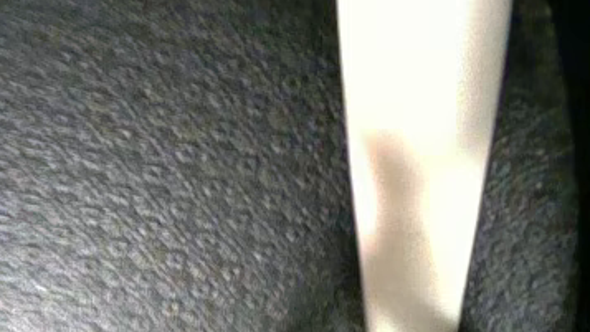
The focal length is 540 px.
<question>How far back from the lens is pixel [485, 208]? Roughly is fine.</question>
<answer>8 centimeters</answer>
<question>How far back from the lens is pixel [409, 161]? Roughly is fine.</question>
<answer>8 centimeters</answer>
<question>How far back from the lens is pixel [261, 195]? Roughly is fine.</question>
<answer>9 centimeters</answer>
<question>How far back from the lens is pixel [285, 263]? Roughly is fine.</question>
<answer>9 centimeters</answer>
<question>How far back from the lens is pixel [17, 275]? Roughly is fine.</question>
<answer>10 centimeters</answer>
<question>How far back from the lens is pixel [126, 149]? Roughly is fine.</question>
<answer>9 centimeters</answer>
